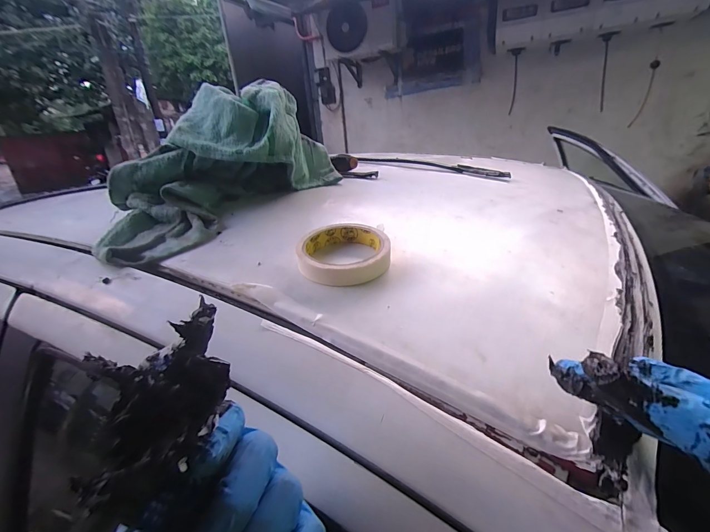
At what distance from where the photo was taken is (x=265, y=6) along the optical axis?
2.250 m

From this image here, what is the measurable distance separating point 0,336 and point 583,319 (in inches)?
23.54

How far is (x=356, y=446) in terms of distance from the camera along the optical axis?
0.208m

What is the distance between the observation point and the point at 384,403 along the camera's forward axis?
0.218m

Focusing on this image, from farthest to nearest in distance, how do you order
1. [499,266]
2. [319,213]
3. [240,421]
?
[319,213], [499,266], [240,421]

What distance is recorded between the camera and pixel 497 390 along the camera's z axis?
0.225 metres

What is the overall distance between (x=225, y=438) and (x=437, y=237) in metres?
0.310

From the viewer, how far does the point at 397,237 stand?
395 mm

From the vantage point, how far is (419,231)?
41.1cm

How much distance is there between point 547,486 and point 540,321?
131 mm

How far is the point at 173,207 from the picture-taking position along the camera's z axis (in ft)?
1.484

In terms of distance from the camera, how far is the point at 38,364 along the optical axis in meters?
0.358

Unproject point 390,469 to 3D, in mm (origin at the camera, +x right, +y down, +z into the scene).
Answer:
(21, 120, 201)

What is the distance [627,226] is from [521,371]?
38.7cm

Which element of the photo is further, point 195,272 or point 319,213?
point 319,213

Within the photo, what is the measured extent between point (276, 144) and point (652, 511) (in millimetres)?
483

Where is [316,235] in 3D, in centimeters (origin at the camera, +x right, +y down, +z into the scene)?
(-4.2, -3.3, 37.0)

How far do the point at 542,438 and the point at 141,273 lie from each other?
0.376 metres

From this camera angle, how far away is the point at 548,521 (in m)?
0.173

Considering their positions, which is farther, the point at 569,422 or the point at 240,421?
the point at 569,422

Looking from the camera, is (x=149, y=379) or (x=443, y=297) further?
(x=443, y=297)

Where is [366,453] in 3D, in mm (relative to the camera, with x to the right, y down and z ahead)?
(7, 113, 206)

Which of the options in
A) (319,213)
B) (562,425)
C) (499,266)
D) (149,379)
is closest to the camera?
(149,379)
